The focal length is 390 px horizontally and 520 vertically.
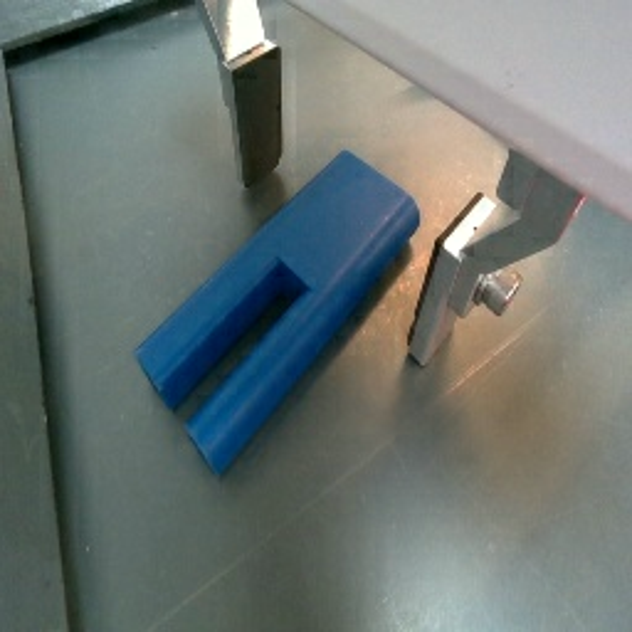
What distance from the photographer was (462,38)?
0.064 metres

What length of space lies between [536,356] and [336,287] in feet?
0.230

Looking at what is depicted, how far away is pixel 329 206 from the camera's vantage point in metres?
0.143

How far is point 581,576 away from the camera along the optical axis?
0.329 feet

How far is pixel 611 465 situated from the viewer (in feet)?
0.370

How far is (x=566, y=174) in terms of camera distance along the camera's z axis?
60 millimetres

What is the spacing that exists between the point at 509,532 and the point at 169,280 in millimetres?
130

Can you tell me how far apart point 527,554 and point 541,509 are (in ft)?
0.037

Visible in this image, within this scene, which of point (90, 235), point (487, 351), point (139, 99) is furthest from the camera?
point (139, 99)

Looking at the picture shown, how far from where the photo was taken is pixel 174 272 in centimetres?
15.1

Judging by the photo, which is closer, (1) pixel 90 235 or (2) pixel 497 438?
(2) pixel 497 438

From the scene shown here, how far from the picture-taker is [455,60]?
0.065 meters

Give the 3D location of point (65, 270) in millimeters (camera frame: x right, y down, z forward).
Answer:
(-97, -14, 153)

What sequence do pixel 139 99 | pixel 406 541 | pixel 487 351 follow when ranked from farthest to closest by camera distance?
1. pixel 139 99
2. pixel 487 351
3. pixel 406 541

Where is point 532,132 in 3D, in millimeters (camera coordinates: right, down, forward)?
(36, -22, 61)

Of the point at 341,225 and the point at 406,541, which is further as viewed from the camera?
the point at 341,225

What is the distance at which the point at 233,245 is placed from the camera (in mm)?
156

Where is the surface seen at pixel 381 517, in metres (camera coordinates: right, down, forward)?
(0.020, 0.042, 0.108)

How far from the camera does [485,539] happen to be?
0.344 ft

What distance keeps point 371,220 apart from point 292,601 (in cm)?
9.4

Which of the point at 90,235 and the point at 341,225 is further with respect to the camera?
the point at 90,235

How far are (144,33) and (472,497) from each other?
26.3 cm
